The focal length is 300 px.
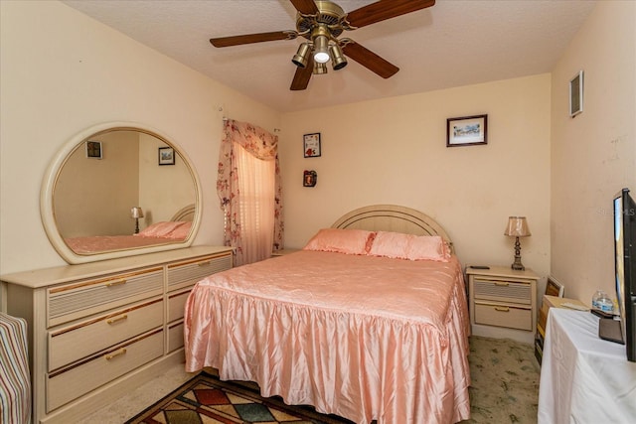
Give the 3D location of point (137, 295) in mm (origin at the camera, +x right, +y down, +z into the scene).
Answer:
(-1229, 569, 2049)

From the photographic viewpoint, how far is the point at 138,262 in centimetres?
210

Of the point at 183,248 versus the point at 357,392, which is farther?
the point at 183,248

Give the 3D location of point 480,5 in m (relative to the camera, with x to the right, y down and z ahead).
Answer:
(1.04, -1.33, 1.93)

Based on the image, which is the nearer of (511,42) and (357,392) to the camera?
(357,392)

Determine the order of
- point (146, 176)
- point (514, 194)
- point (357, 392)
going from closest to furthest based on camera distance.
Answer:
point (357, 392) → point (146, 176) → point (514, 194)

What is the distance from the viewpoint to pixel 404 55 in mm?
2584

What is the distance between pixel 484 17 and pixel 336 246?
232 centimetres

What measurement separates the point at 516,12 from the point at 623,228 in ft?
5.49

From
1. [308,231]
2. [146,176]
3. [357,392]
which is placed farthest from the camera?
[308,231]

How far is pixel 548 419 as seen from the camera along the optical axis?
4.81 feet

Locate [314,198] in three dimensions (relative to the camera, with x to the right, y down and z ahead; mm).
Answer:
(-47, -189, 4090)

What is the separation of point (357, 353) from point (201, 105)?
2.68 meters

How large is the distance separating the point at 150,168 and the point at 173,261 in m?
0.85

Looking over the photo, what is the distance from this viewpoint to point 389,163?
3.63 meters

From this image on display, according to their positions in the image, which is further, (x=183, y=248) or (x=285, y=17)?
(x=183, y=248)

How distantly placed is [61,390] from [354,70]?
3188mm

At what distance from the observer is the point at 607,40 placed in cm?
175

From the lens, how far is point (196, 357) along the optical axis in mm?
2035

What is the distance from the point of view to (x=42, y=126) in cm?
186

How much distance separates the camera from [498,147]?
124 inches

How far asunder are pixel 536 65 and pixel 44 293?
160 inches

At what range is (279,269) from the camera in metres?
2.42
